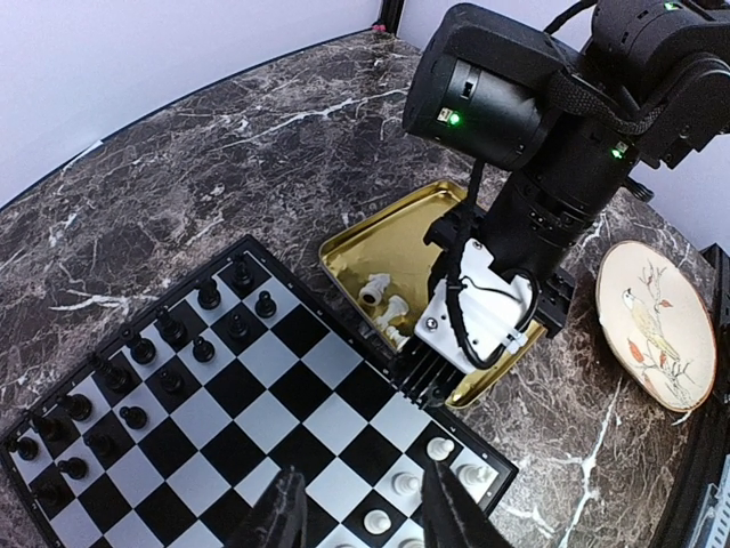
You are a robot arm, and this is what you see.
[request] Which one is closer to the lens, the point at 102,496 or the point at 309,172, in this image? Answer in JSON.
[reply] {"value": "point at 102,496"}
[request] Which one is closer to the lens, the point at 518,111 or the board at 264,389, in this image? Answer in JSON.
[reply] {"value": "point at 518,111"}
[request] Which one is closer to the lens, the point at 288,51 or the point at 357,380, in this image? Answer in JSON.
[reply] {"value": "point at 357,380"}
[request] Which one is closer to the lens, the point at 50,130 or the point at 404,414, in this image? Answer in JSON.
[reply] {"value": "point at 404,414"}
